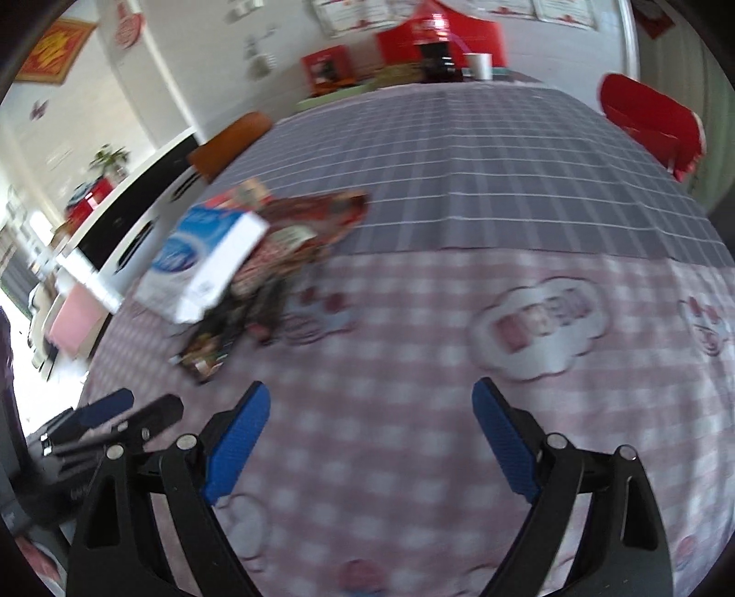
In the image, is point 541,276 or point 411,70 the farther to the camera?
point 411,70

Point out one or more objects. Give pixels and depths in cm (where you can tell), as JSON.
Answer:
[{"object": "red chair", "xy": [652, 120]}, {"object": "box", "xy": [206, 262], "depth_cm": 21.1}, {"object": "white cup", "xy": [477, 64]}, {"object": "grey grid cloth", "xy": [459, 161], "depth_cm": 26.9}]

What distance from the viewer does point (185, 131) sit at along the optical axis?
3.300 feet

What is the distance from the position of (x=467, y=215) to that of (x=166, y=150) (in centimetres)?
143.7

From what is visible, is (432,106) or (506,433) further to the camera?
(432,106)

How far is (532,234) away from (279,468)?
229mm

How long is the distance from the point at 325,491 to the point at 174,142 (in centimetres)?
155.2

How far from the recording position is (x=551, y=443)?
0.209 ft

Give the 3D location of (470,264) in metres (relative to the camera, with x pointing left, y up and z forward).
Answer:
(-0.067, 0.029, 0.180)

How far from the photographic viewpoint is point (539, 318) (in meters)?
0.143

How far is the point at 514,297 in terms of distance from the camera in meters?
0.155

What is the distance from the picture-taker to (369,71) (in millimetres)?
817

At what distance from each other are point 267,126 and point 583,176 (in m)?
1.009

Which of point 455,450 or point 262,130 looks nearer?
point 455,450

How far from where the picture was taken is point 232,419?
0.081 metres

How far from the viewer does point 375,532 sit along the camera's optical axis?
0.334 ft

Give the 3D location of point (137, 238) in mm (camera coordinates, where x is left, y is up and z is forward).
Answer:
(971, 291, 851)

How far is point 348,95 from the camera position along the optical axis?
707 millimetres
